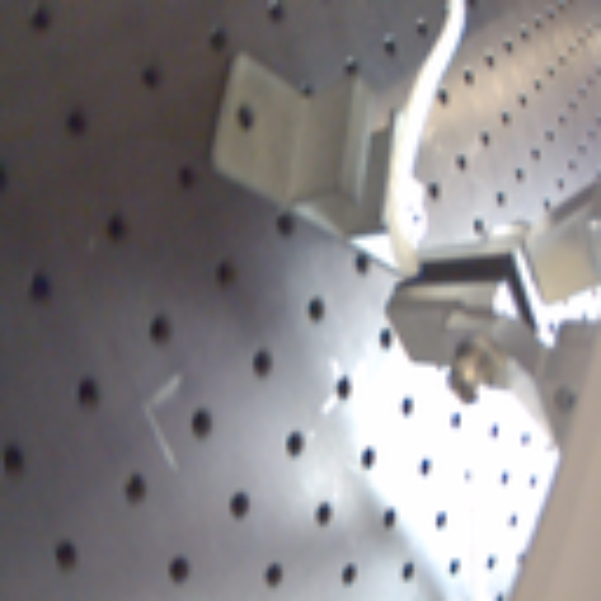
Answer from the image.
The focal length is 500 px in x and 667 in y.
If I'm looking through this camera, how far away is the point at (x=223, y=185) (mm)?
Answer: 146
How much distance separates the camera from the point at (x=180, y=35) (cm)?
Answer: 13.6
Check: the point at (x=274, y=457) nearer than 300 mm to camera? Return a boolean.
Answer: True
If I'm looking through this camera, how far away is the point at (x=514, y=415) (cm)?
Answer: 24.6
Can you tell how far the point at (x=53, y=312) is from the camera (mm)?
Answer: 116
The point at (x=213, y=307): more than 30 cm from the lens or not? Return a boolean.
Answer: False
